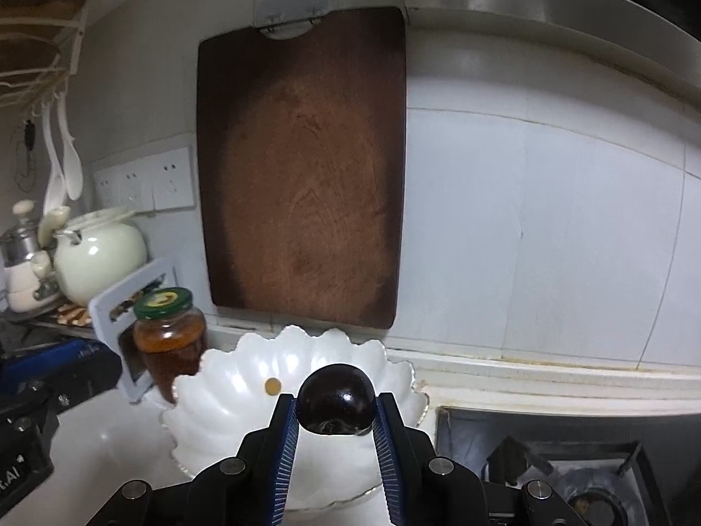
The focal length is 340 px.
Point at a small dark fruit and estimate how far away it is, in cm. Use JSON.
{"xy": [335, 400], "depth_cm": 11.2}
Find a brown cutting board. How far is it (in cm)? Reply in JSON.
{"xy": [301, 121], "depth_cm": 33.6}
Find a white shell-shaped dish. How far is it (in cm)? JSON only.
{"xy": [223, 403], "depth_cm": 40.1}
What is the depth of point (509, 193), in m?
0.33
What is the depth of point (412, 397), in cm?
35.7
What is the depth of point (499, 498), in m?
0.06
